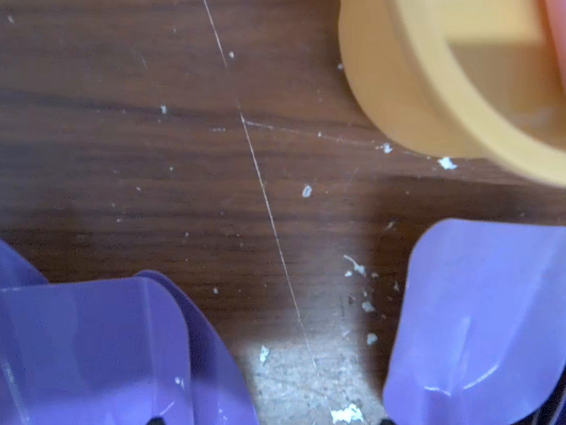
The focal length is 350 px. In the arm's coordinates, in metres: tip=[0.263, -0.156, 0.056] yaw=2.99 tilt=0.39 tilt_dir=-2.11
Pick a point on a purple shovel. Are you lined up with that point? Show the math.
Purple shovel: at (502, 288)
Where the gripper would land: (250, 340)
Error right in the picture ≈ 0.098 m
Error up in the picture ≈ 0.018 m
Picture right, in the arm's axes = (cos(yaw), sin(yaw)) = (cos(2.99), sin(2.99)) = (-0.989, 0.151)
Picture up, in the arm's axes = (-sin(yaw), cos(yaw)) = (-0.151, -0.989)
Move = error right × picture right + error up × picture up = 0.098 × (-0.989, 0.151) + 0.018 × (-0.151, -0.989) = (-0.100, -0.003) m
Goal = tip + move = (0.263, -0.156) + (-0.100, -0.003) = (0.163, -0.159) m
Distance to move = √((-0.100)² + (-0.003)²) = 0.100 m
Lined up (within 0.02 m)? 0.100 ≥ 0.02, so no
